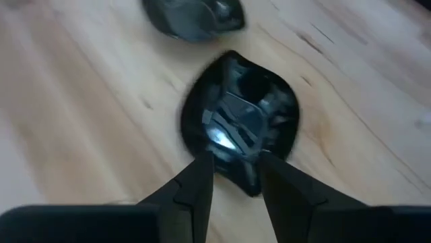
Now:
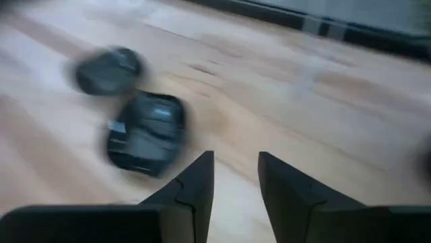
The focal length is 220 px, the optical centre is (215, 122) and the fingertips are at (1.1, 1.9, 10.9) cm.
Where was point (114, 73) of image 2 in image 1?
[196, 12]
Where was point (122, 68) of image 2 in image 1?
[208, 5]
